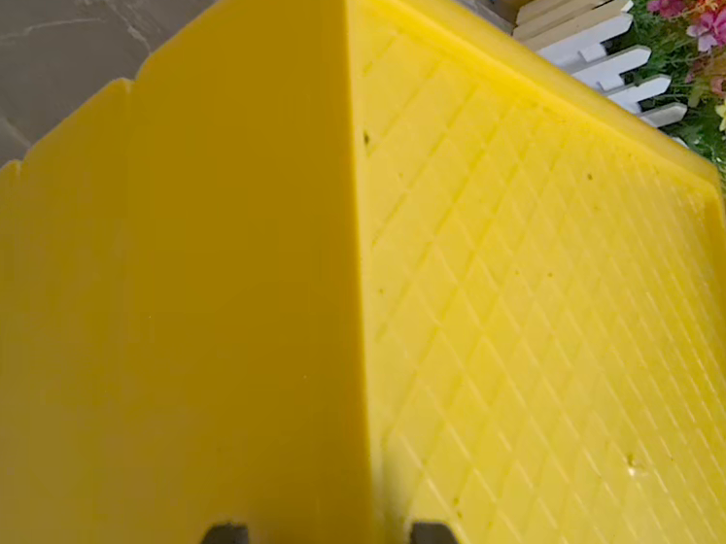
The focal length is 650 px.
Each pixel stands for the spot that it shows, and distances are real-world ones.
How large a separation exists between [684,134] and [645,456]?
1.732 feet

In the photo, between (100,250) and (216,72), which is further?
(100,250)

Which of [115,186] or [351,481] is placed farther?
[115,186]

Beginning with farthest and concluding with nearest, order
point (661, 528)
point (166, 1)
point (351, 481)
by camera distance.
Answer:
1. point (166, 1)
2. point (661, 528)
3. point (351, 481)

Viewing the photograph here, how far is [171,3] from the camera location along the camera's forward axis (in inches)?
13.39

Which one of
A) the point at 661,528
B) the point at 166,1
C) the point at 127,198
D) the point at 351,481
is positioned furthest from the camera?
the point at 166,1

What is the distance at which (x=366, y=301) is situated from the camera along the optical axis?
0.085m

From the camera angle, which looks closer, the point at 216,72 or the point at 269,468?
the point at 269,468

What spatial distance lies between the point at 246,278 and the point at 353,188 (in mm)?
24

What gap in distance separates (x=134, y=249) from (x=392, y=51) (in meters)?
0.063

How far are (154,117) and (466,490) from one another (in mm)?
89

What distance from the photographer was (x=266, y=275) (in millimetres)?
98

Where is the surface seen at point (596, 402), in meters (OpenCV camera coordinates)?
(0.047, 0.024, 0.142)

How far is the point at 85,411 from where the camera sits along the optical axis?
0.435 ft

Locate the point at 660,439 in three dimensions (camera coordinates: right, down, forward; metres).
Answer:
(0.068, 0.035, 0.162)

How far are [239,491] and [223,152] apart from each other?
5.1cm

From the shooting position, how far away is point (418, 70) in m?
0.112

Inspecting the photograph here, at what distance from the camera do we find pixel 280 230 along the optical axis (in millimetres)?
97

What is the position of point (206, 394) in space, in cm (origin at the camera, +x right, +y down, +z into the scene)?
(-2.5, 1.8, 10.4)

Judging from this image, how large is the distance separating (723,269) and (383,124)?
150mm

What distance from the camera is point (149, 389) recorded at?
0.382 ft

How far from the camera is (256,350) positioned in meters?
0.097

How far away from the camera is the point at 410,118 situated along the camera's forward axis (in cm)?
10.8
